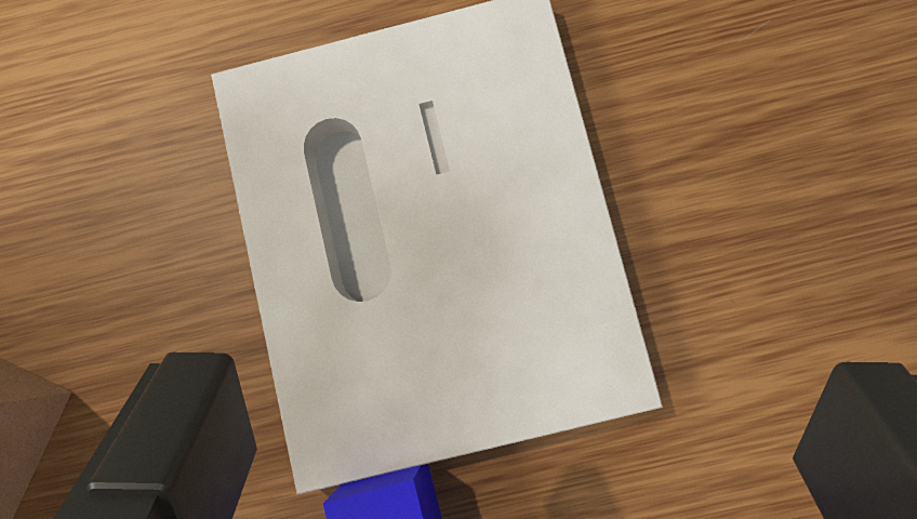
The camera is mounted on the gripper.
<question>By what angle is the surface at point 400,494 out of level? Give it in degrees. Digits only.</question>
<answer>0</answer>
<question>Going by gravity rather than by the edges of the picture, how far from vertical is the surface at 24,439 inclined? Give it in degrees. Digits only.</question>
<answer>0</answer>
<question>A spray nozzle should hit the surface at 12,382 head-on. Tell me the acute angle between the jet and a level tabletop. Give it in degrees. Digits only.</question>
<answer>0</answer>
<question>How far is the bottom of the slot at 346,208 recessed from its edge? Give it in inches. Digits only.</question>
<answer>0.6</answer>
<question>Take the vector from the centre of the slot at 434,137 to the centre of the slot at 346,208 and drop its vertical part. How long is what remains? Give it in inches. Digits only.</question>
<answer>1.7</answer>
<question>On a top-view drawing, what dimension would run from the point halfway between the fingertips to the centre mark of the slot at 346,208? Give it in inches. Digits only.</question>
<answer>3.3</answer>
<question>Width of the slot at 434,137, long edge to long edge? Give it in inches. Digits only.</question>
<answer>0.2</answer>
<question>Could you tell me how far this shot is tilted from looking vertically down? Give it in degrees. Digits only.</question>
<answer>7</answer>
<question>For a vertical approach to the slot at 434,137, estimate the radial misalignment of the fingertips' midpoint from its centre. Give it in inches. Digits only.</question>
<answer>3.5</answer>
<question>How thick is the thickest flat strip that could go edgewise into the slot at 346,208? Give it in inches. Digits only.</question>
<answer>0.9</answer>
